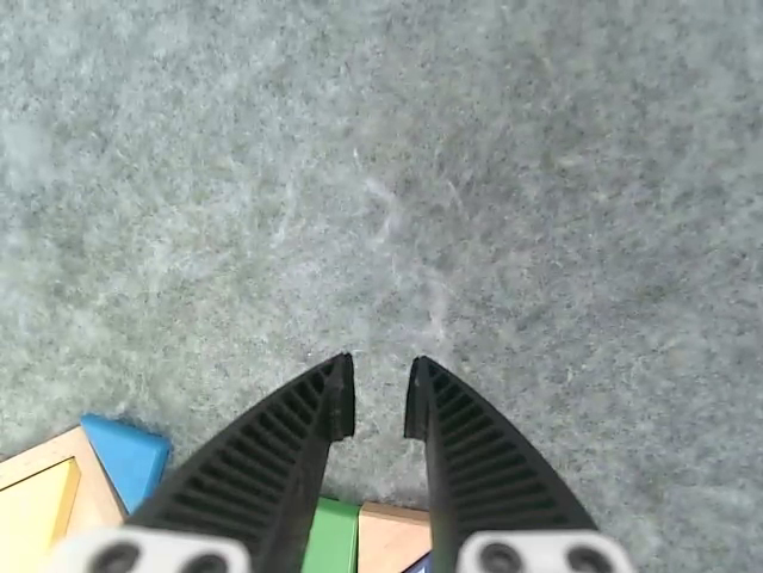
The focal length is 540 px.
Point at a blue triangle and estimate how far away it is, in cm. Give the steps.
Position in the image: (131, 454)
Edges: (103, 466), (159, 436)
Apparent size = √((159 - 103)² + (466 - 436)²) = 64 px
True size ≈ 2.5 cm
Depth = focal length × true size / apparent size = 540 × 2.5 / 64 = 21.1 cm
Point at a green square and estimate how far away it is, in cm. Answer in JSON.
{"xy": [332, 543], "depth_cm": 19.1}
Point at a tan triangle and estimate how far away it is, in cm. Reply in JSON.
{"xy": [394, 534], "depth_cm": 18.5}
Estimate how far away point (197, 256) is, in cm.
20.5
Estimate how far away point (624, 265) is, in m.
0.171
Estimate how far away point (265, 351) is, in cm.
20.3
